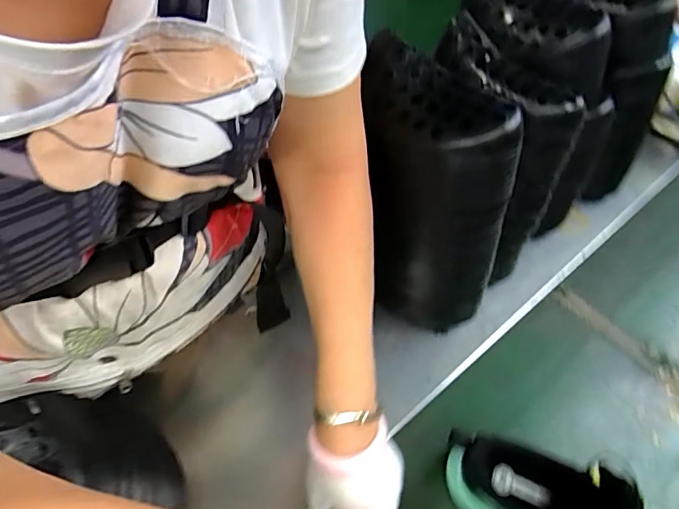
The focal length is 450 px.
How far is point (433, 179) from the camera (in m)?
0.401
